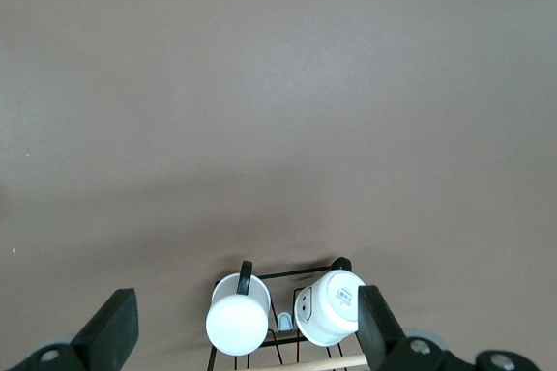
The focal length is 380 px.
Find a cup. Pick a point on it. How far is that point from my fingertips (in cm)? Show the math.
Where the fingertips would meet: pixel (248, 293), depth ≈ 16.4 cm
Cup: pixel (237, 319), depth ≈ 51.9 cm
Ahead = object depth - fingertip depth = 51.9 - 16.4 = 35.5 cm
Right of the fingertips ≈ -3.9 cm
Down from the fingertips ≈ 16.6 cm
Total distance = √(ahead² + right² + down²) = √(35.5² + (-3.9)² + 16.6²) = 39.4 cm
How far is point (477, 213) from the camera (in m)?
0.66
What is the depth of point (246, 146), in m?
0.63
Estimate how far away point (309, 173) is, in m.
0.64
